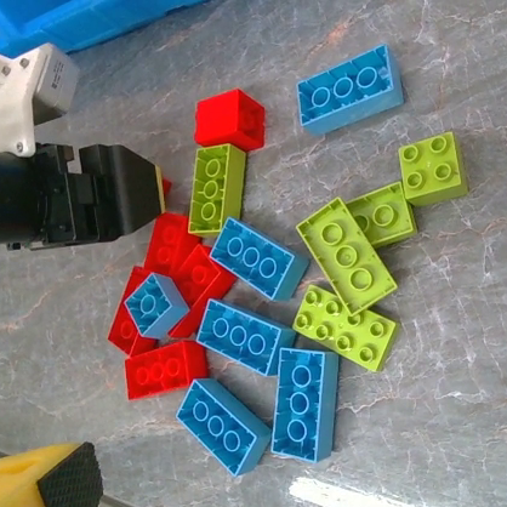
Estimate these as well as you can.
**Question:** To switch this shot from landscape to portrait, suppose you rotate it a quarter turn to the left, counterclockwise. Would the light blue brick at (243, 251) then sit below or above the longer lime green brick at (353, 267)?
a: below
b: above
**Answer:** a: below

**Question:** Would nudging the light blue brick at (243, 251) a little to the left in the camera's view make the gap between the light blue brick at (243, 251) and the gripper smaller or larger?
a: larger
b: smaller
**Answer:** a: larger

**Question:** If this photo were flipped vertically, which side of the longer lime green brick at (353, 267) would the small lime green brick at (218, 170) appear on, left or right?
a: right
b: left
**Answer:** b: left

